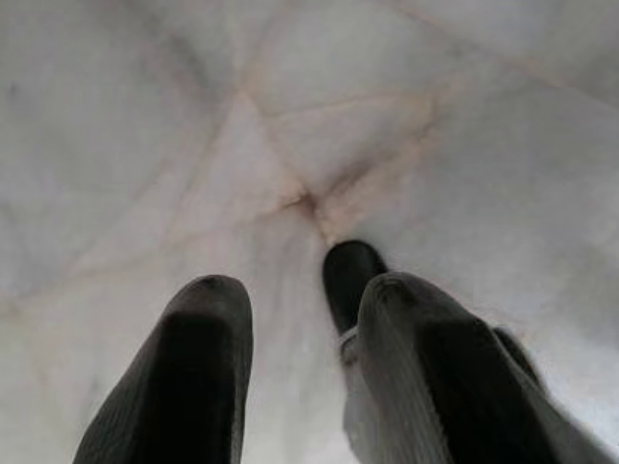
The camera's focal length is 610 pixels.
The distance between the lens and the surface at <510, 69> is 25 in.
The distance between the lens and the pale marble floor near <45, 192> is 27 in.
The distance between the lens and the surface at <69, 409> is 27 in.
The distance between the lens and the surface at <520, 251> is 25 in.
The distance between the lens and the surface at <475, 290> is 25 in.
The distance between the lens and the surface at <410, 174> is 25 in.
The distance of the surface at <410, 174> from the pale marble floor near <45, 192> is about 16 in.
